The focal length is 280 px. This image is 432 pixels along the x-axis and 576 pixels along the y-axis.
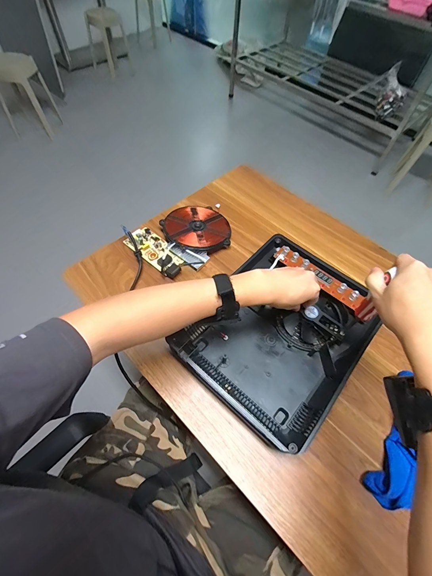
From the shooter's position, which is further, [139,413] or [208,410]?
[139,413]

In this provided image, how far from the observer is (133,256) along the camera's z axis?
652mm

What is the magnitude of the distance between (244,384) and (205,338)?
10.8 centimetres

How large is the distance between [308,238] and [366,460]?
473mm

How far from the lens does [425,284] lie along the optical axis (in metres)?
0.296

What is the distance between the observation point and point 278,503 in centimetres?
40.1

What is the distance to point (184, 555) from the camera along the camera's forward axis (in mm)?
445

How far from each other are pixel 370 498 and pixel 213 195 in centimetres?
69.5

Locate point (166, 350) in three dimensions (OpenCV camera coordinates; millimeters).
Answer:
(-93, 118, 519)

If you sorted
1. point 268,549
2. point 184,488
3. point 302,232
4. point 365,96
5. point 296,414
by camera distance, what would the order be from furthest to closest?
point 365,96, point 302,232, point 184,488, point 268,549, point 296,414

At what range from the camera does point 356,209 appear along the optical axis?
220.1 cm

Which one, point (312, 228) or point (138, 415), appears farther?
point (312, 228)

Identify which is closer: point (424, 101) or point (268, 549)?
point (268, 549)

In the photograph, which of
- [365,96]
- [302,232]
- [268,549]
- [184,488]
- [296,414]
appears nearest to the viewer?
[296,414]

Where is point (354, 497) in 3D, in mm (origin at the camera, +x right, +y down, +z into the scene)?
(208, 314, 413)

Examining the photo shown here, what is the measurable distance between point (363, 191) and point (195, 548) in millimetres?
2385

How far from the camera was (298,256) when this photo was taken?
572 mm

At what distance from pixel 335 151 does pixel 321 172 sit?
0.582 ft

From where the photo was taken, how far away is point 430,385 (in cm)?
24.4

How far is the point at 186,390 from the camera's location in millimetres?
483

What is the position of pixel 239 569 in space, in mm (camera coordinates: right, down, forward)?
(40, 489, 480)

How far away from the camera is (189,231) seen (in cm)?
65.3

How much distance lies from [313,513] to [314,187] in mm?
2427
